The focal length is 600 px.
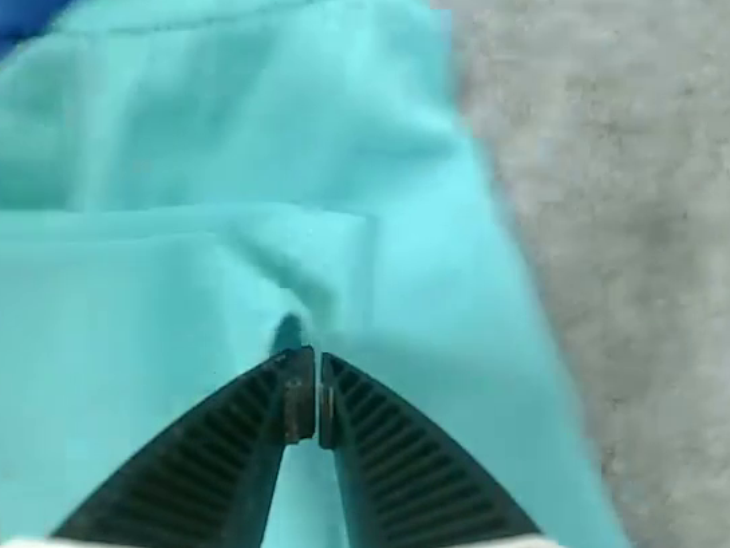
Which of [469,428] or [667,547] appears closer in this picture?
[469,428]

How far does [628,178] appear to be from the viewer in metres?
0.148

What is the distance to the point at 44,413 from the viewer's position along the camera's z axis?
0.136m

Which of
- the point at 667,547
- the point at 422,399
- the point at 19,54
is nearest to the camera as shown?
the point at 19,54

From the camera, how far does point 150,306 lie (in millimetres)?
133

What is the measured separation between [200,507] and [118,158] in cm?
7.3

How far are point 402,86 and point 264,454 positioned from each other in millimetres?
78

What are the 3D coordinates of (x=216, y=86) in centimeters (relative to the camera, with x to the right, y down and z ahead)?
(-3.0, -3.8, 12.3)

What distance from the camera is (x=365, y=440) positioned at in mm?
104

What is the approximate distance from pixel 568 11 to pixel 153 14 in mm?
90

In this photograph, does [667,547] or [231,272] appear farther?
[667,547]

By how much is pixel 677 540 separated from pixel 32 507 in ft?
0.559

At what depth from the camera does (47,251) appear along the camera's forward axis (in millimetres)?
128

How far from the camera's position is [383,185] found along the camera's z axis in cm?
13.2

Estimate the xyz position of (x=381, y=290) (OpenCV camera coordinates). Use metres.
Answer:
(0.004, 0.004, 0.137)

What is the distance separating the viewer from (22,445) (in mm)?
137

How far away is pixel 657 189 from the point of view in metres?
0.150

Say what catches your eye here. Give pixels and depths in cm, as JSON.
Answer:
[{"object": "teal shirt", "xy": [117, 280], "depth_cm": 13.1}]
